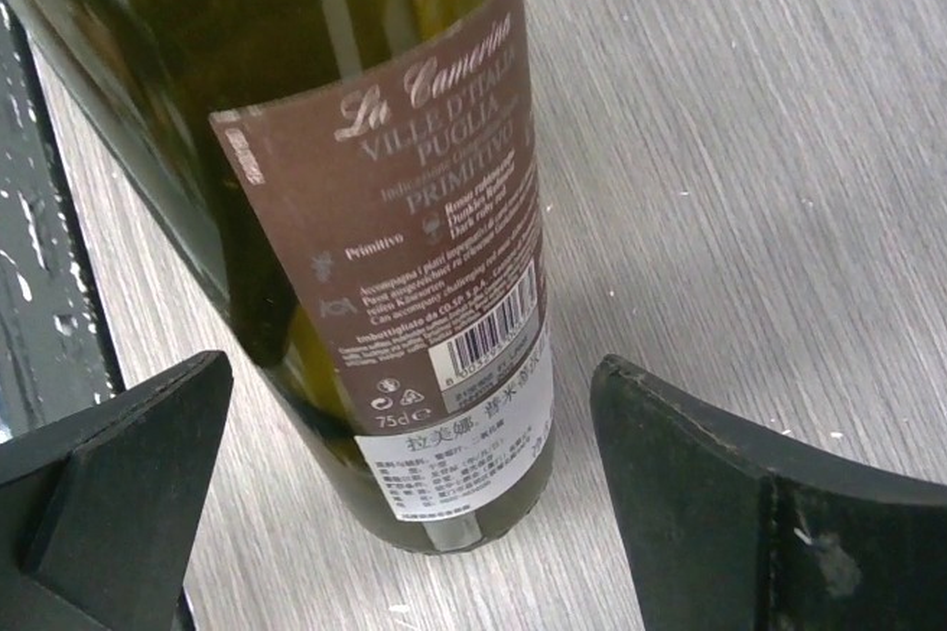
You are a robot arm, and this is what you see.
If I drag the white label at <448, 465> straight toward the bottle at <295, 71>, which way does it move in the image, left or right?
left

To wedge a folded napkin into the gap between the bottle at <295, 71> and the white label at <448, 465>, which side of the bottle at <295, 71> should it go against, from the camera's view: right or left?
right

